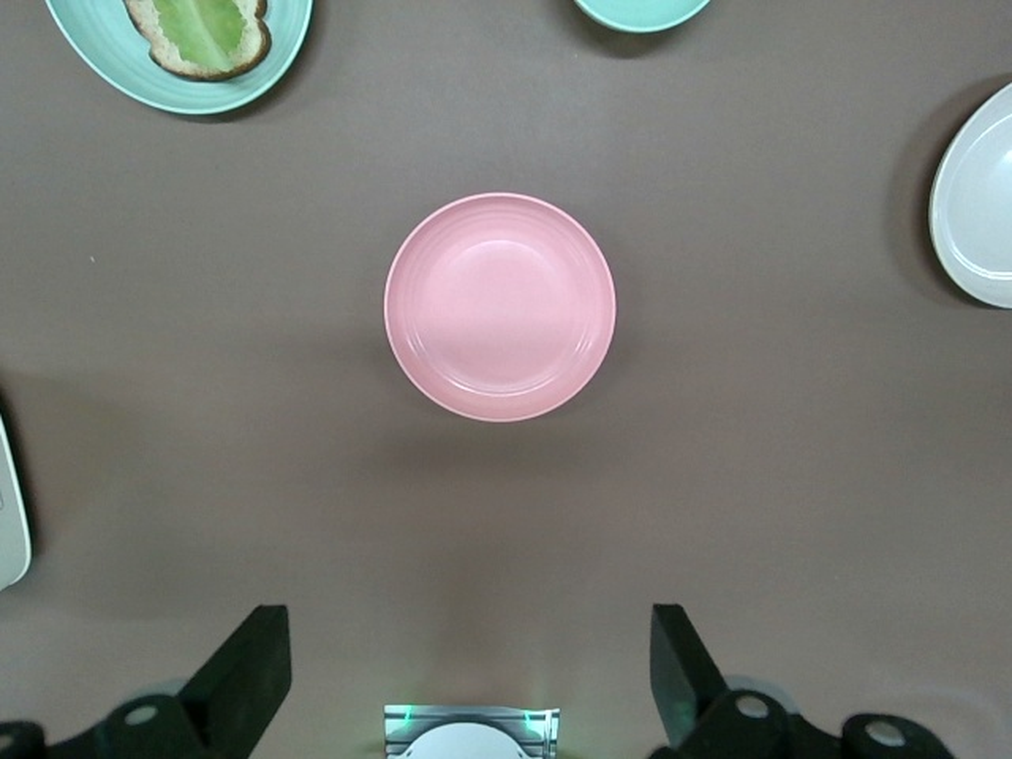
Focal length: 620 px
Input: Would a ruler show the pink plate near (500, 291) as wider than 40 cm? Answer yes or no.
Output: No.
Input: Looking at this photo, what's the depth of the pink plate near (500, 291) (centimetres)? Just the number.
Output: 54.3
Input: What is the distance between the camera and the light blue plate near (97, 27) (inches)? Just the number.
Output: 18.5
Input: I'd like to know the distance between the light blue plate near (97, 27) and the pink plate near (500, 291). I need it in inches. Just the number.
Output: 14.7
